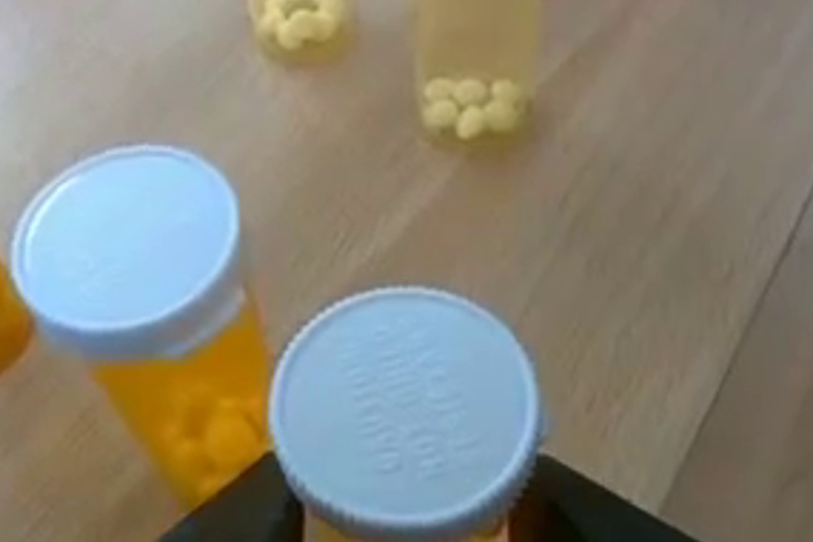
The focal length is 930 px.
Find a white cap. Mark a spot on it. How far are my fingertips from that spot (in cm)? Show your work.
Where the fingertips would meet: at (422, 500), depth ≈ 11.0 cm
White cap: at (403, 403), depth ≈ 8.6 cm
Ahead = object depth - fingertip depth = 8.6 - 11.0 = -2.4 cm
Right of the fingertips ≈ -0.4 cm
Down from the fingertips ≈ -1.3 cm
Distance = √(ahead² + right² + down²) = √((-2.4)² + (-0.4)² + (-1.3)²) = 2.8 cm
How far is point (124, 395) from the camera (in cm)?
11.6
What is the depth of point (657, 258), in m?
0.165
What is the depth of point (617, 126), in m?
0.182
